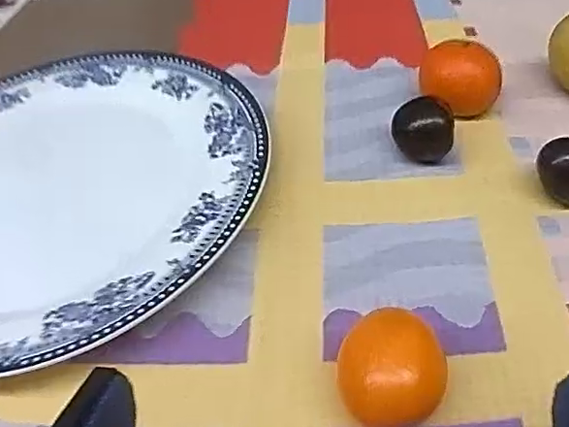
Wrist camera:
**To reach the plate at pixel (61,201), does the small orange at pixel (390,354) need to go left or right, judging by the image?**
left

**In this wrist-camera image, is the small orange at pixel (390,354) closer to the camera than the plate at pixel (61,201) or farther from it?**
closer

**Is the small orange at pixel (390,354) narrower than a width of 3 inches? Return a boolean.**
true

